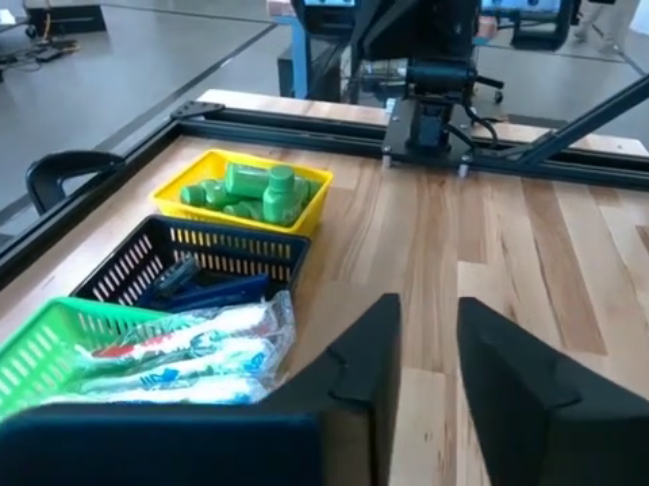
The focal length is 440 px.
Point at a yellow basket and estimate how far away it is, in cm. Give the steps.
Location: (211, 166)
Edge pixels: (170, 179), (323, 202)
Size in the image = √((323 - 170)² + (202 - 179)²) = 155 px
Real size ≈ 15.8 cm
Distance from the camera = focal length · real size / size in the image = 440 · 15.8 / 155 = 44.9 cm
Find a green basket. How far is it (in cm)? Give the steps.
Location: (27, 370)
Edge pixels: (15, 333), (58, 387)
Size in the image = √((58 - 15)² + (387 - 333)²) = 69 px
Real size ≈ 4.6 cm
Distance from the camera = focal length · real size / size in the image = 440 · 4.6 / 69 = 29.3 cm
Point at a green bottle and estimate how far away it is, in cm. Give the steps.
Location: (280, 195)
Edge pixels: (281, 166), (281, 224)
Size in the image = 224 - 166 = 58 px
Real size ≈ 5.3 cm
Distance from the camera = focal length · real size / size in the image = 440 · 5.3 / 58 = 40.2 cm
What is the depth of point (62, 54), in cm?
354.5
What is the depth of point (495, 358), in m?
0.076
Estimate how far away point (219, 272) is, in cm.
41.9
